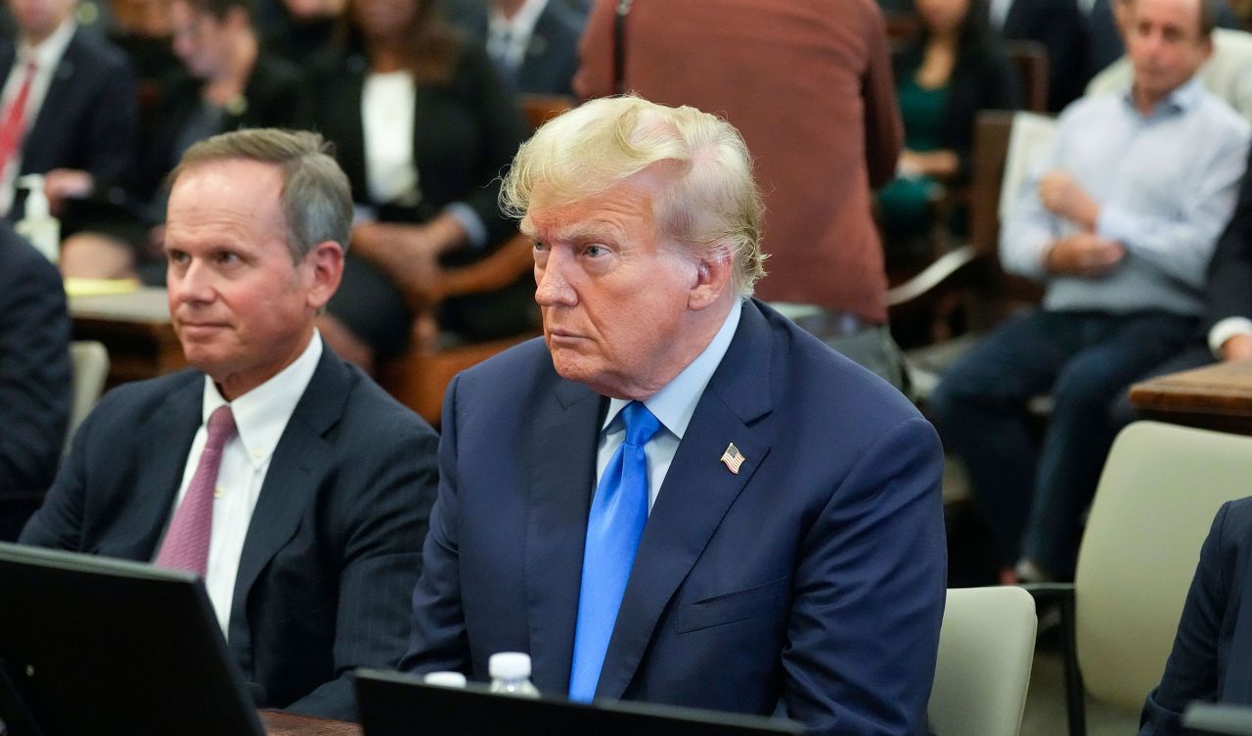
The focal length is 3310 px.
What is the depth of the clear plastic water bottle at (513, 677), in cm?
323.2
